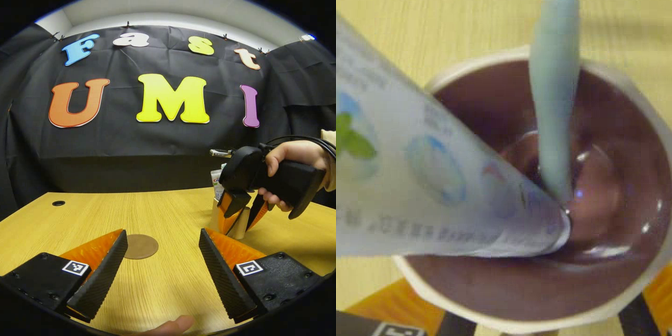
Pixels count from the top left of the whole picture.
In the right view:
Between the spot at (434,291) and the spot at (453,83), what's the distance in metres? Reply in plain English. The distance separating the spot at (434,291) and the spot at (453,83) is roughly 0.068 metres.
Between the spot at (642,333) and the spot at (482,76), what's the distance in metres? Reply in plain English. The distance separating the spot at (642,333) and the spot at (482,76) is roughly 0.098 metres.
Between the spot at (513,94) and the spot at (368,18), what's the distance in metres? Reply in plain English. The distance separating the spot at (513,94) and the spot at (368,18) is roughly 0.188 metres.
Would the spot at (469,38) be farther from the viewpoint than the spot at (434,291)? yes
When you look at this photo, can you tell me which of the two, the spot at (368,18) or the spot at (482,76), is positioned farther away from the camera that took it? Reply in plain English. Of the two, the spot at (368,18) and the spot at (482,76), the farther is the spot at (368,18).
